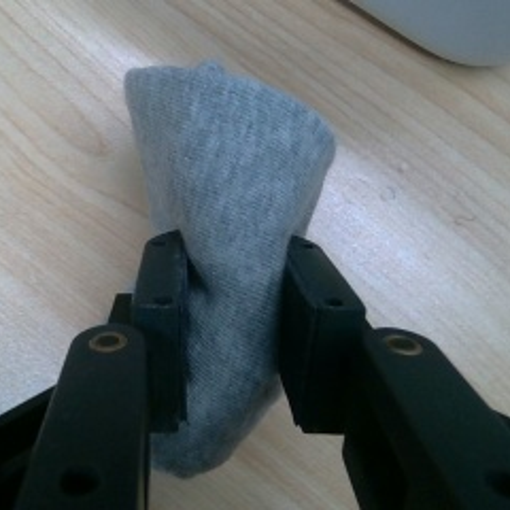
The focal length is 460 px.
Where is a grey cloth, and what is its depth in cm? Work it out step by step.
Location: (236, 145)
Edges: (227, 73), (252, 427)
Size in the image = sqrt((252 - 227)^2 + (427 - 73)^2) = 355 px
Physical size: about 6.9 cm
Depth = focal length * physical size / size in the image = 460 * 6.9 / 355 = 8.9 cm
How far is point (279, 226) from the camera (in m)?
0.09
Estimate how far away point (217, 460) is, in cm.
9.2
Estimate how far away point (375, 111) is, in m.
0.14
